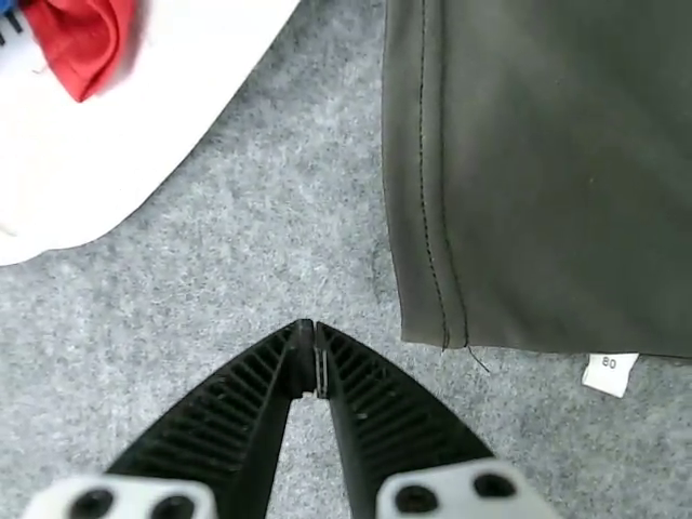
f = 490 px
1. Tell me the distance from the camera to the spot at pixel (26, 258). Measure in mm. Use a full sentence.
In camera coordinates, the spot at pixel (26, 258) has a depth of 158 millimeters.
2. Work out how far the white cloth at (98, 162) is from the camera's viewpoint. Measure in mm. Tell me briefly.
The white cloth at (98, 162) sits 153 millimeters from the camera.
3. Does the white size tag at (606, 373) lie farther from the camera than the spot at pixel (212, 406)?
yes
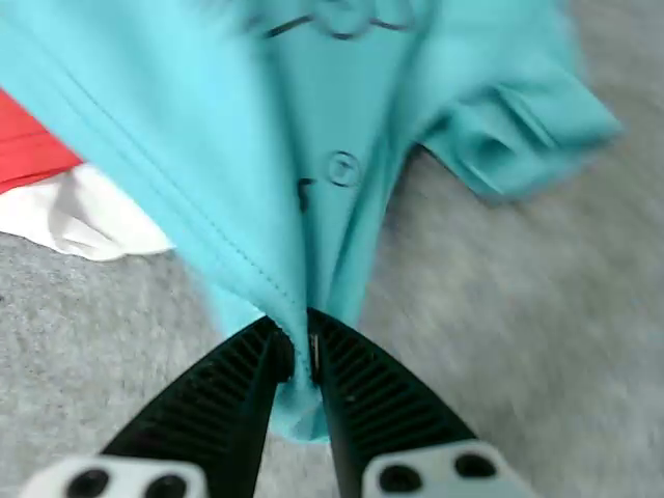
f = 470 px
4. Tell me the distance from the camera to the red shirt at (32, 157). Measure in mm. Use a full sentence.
In camera coordinates, the red shirt at (32, 157) has a depth of 214 millimeters.
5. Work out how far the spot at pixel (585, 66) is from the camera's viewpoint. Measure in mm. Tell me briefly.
The spot at pixel (585, 66) sits 225 millimeters from the camera.
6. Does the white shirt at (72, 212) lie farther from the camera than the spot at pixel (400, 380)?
yes
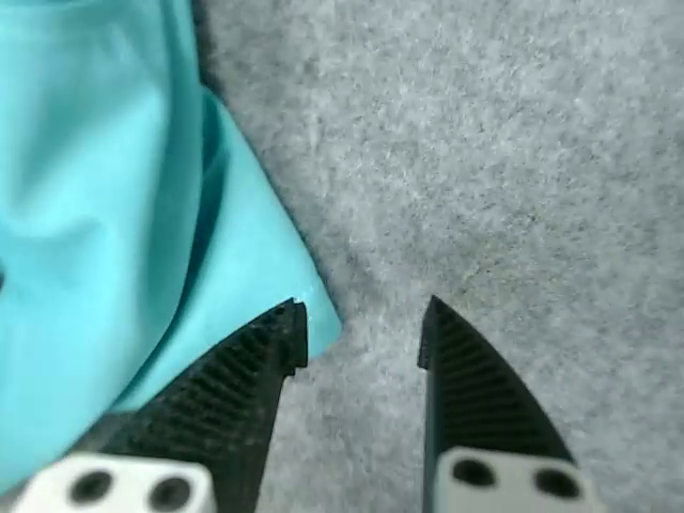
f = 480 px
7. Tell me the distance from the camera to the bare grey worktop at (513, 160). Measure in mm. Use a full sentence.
In camera coordinates, the bare grey worktop at (513, 160) has a depth of 146 millimeters.
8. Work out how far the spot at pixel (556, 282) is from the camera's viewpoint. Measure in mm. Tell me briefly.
The spot at pixel (556, 282) sits 155 millimeters from the camera.
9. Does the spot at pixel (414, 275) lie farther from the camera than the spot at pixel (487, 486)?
yes
